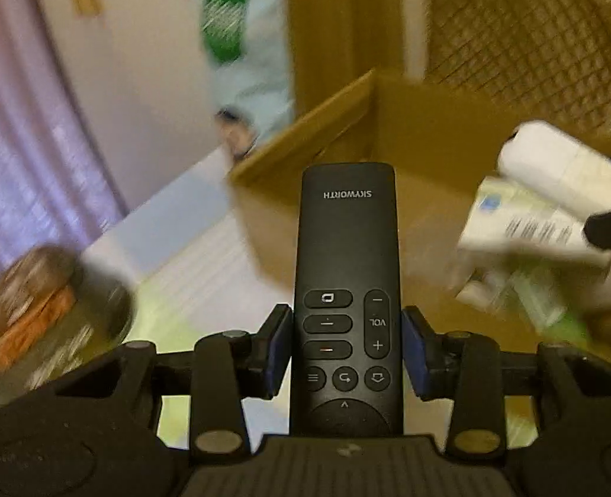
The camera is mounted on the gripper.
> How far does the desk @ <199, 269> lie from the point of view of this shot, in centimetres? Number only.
45.9
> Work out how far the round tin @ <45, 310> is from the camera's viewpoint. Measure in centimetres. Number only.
34.1
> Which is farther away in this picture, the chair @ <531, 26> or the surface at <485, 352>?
chair @ <531, 26>
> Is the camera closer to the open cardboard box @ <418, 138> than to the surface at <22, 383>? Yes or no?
no
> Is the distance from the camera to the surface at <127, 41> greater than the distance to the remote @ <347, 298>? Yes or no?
yes
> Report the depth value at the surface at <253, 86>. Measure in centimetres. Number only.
41.7
